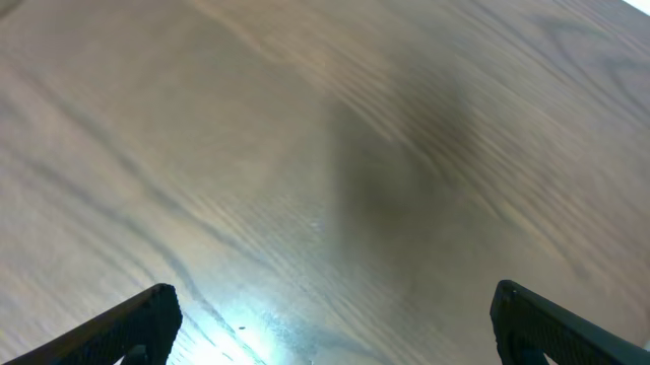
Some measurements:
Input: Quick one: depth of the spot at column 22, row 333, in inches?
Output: 11.8 in
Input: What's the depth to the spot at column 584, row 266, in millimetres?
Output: 334 mm
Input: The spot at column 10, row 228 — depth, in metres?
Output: 0.323 m
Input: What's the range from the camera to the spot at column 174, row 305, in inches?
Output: 3.8 in
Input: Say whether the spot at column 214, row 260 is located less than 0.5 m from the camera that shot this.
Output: Yes
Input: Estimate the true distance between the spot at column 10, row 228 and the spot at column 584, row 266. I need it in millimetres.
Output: 578 mm
